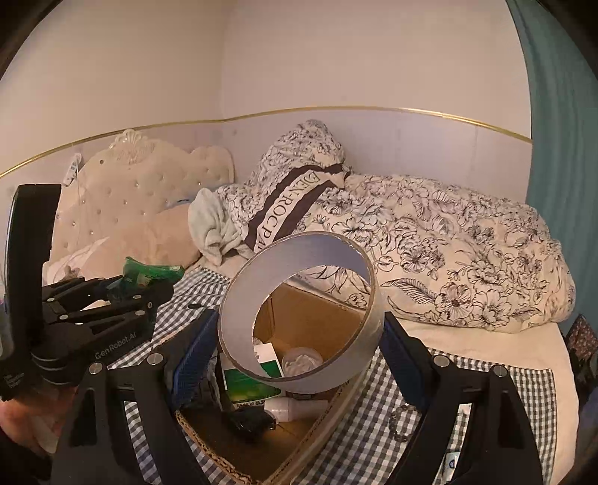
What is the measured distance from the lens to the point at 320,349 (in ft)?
1.34

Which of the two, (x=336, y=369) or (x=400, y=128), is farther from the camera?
(x=400, y=128)

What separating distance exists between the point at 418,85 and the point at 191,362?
132.0cm

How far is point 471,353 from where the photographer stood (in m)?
0.37

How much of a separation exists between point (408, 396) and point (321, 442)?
232 millimetres

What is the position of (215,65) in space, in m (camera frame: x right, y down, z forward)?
(-0.673, -1.506, 1.328)

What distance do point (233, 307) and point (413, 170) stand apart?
119.3 centimetres

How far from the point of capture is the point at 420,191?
652 mm

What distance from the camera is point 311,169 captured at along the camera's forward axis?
704 mm

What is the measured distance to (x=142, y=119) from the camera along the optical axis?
3.479 feet

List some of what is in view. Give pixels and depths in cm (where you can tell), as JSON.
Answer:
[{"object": "green packet", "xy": [149, 272], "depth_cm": 16.9}, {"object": "bead bracelet", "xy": [398, 422]}, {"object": "cardboard box", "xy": [314, 317], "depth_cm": 38.6}, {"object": "wide grey tape roll", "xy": [299, 261], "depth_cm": 13.7}, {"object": "white cup", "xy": [301, 360], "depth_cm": 32.7}, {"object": "green carton", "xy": [250, 384], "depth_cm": 29.4}]

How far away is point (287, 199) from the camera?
2.023 ft

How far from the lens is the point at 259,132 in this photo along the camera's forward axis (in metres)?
1.47

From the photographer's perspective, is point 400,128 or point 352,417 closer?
point 352,417

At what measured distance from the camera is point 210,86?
1.39 meters

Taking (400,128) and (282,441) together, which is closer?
(282,441)

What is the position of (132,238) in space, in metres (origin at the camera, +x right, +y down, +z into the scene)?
(-0.572, -0.041, 0.646)

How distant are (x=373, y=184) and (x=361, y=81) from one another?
0.72 metres
